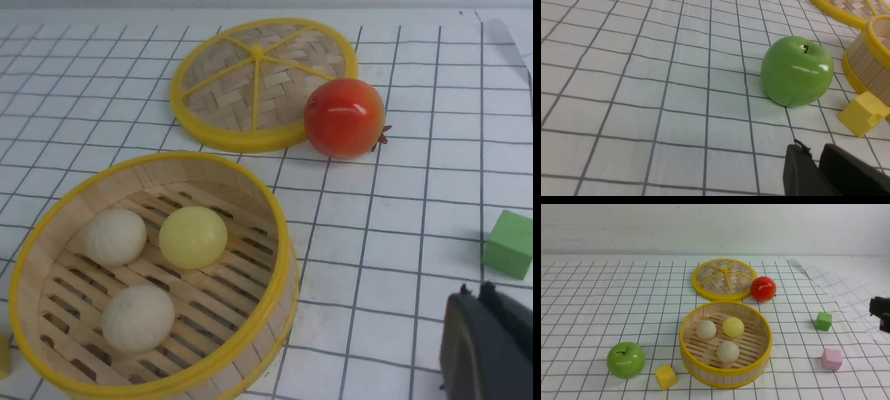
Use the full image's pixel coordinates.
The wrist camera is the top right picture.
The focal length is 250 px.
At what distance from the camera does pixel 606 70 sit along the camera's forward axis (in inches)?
10.76

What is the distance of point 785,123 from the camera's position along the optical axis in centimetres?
27.9

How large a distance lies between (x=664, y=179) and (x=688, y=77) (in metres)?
0.130

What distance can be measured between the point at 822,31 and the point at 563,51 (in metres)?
0.419

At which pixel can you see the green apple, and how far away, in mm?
(797, 71), 254 mm

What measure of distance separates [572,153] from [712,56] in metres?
0.201

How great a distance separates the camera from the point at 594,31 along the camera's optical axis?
0.314m

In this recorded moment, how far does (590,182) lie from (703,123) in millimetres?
111

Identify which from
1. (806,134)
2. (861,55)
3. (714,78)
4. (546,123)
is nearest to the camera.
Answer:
(546,123)

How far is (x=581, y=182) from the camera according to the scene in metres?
0.189

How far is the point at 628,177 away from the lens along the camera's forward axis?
0.199 metres

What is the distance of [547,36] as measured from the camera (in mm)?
289

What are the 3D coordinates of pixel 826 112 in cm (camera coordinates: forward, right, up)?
(30.7, 13.6, -1.4)

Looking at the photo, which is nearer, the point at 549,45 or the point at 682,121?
the point at 682,121

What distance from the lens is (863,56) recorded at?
1.127ft

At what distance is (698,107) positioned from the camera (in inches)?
10.45

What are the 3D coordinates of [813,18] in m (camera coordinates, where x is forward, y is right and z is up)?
(0.487, 0.190, 0.162)

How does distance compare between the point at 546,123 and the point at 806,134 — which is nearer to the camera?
the point at 546,123
